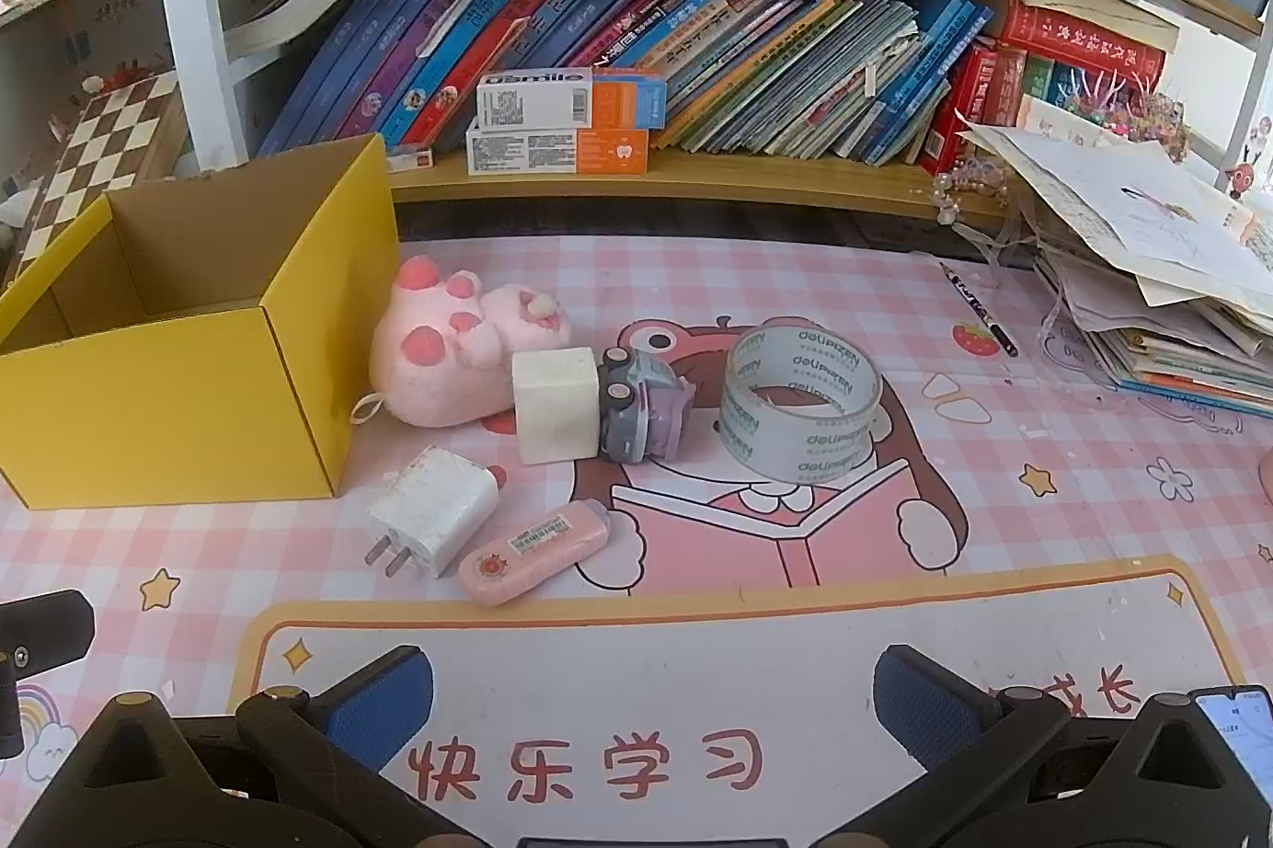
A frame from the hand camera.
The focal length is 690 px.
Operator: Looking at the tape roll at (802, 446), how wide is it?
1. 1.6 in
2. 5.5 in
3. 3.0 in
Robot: 3
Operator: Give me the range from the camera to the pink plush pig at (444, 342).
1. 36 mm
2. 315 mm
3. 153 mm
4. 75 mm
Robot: 2
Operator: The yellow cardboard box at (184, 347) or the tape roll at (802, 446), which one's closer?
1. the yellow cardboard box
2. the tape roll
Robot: 1
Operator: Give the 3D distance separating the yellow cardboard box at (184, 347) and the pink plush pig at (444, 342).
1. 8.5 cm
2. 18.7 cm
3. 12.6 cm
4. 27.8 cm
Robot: 3
